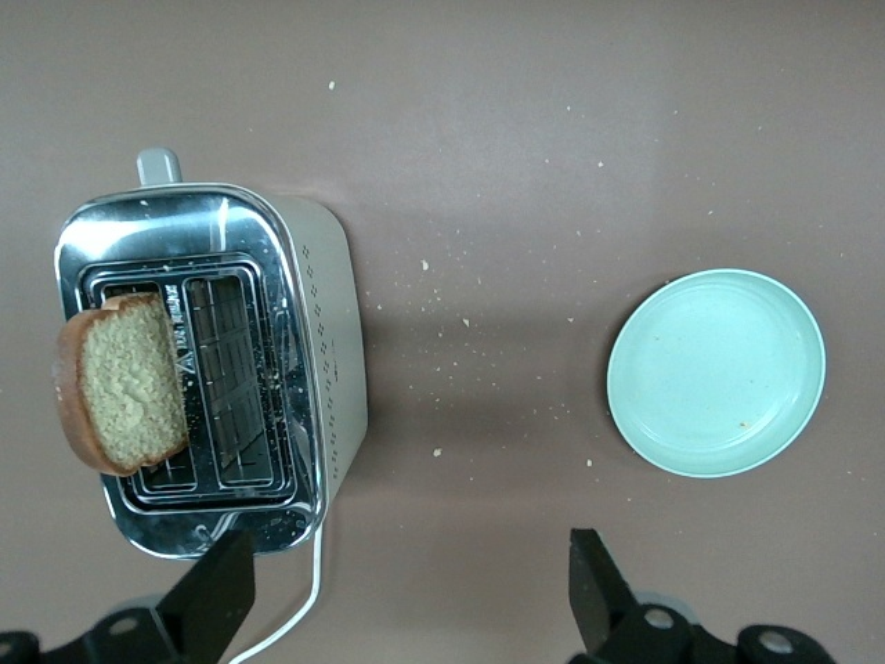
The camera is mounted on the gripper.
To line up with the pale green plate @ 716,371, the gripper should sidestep right.
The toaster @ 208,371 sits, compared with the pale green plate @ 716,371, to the left in the photo.
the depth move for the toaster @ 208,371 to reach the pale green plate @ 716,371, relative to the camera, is farther
